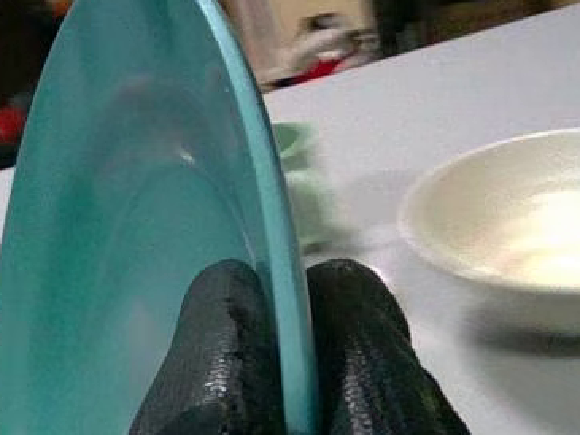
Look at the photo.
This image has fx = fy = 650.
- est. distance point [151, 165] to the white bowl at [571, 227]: 29.0 cm.
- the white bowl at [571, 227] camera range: 37.9 cm.
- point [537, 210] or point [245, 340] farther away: Point [537, 210].
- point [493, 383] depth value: 30.8 cm.
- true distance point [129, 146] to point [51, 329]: 7.6 cm.
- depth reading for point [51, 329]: 20.8 cm.
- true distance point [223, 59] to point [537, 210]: 32.8 cm.
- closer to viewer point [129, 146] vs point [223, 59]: Point [223, 59].
